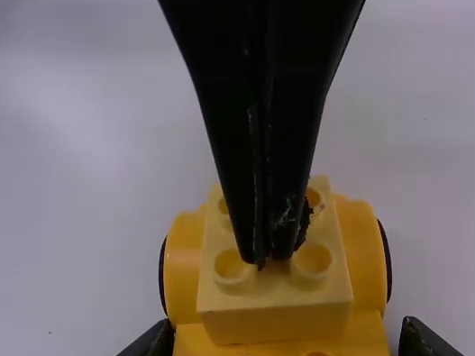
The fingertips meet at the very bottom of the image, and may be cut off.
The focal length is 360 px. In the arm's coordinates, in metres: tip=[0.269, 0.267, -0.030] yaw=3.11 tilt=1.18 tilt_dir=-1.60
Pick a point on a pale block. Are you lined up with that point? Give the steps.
Pale block: at (273, 317)
Going straight down, the gripper lands at: (290, 340)
Offset right in the picture ≈ -0.003 m
Offset up in the picture ≈ -0.003 m
Picture right, in the arm's axes = (cos(yaw), sin(yaw)) = (cos(3.11), sin(3.11)) = (-1.000, 0.032)
Picture up, in the arm's axes = (-sin(yaw), cos(yaw)) = (-0.032, -1.000)
Move = offset right · picture right + offset up · picture up = -0.003 · (-1.000, 0.032) + (-0.003) · (-0.032, -1.000) = (0.003, 0.003) m
Goal = tip + move = (0.269, 0.267) + (0.003, 0.003) = (0.272, 0.270) m
Length of the move = √(0.003² + 0.003²) = 0.004 m
Lined up (within 0.02 m)? 0.004 < 0.02, so yes
